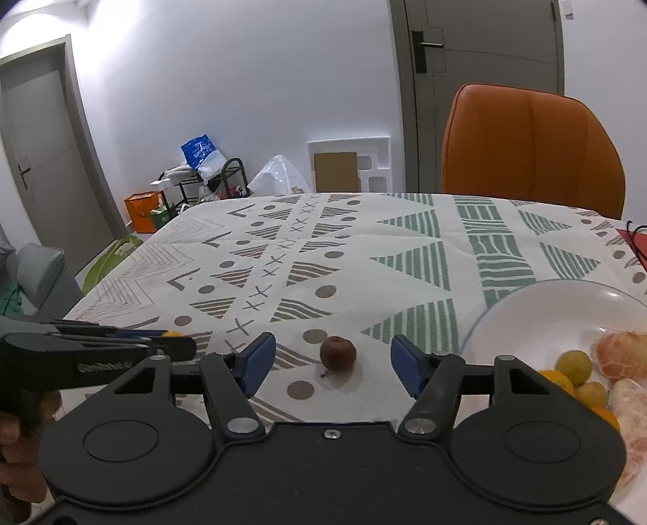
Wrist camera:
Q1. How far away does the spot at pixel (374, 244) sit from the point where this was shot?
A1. 31.3 centimeters

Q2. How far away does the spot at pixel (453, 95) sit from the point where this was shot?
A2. 124.6 centimeters

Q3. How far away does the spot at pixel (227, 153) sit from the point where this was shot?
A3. 178.5 centimeters

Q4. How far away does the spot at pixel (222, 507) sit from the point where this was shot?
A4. 3.4 centimeters

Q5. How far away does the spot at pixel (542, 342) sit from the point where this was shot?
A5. 17.0 centimeters

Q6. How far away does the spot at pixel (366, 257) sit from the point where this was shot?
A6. 29.3 centimeters

